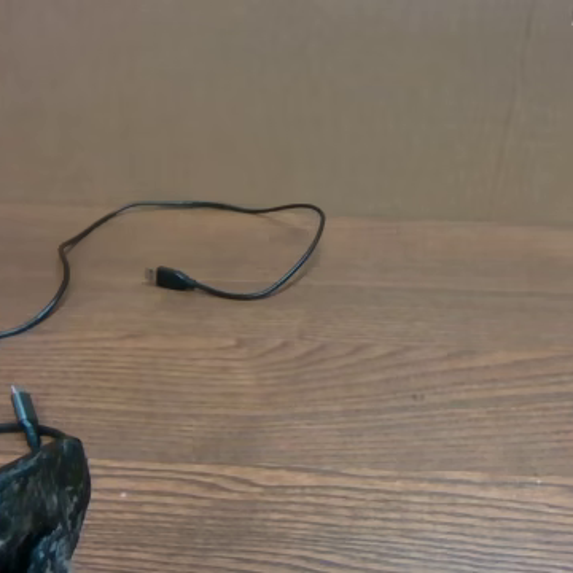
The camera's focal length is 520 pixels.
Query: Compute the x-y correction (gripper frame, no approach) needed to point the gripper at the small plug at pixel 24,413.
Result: Left 0.196 m, down 0.133 m
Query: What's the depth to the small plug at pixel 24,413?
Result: 0.312 m
